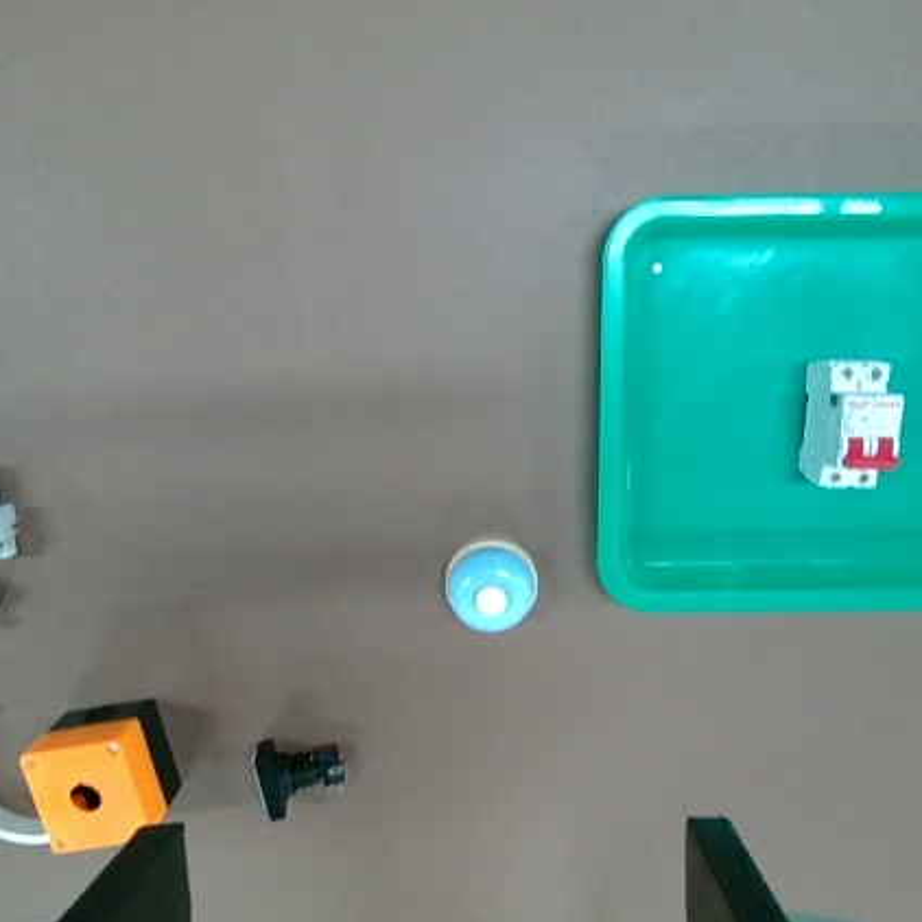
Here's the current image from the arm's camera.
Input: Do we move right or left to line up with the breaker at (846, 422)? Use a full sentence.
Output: Relative to the gripper, the breaker at (846, 422) is on the right.
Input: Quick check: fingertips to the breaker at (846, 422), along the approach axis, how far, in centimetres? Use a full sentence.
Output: The gripper's remaining advance to be level with the breaker at (846, 422) is 34.4 centimetres.
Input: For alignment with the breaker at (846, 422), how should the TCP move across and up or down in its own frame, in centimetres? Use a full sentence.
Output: The sideways and vertical offset from the gripper's axis to the breaker at (846, 422) is 22.3 centimetres right and 8.2 centimetres up.
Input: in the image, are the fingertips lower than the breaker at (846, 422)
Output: Yes.
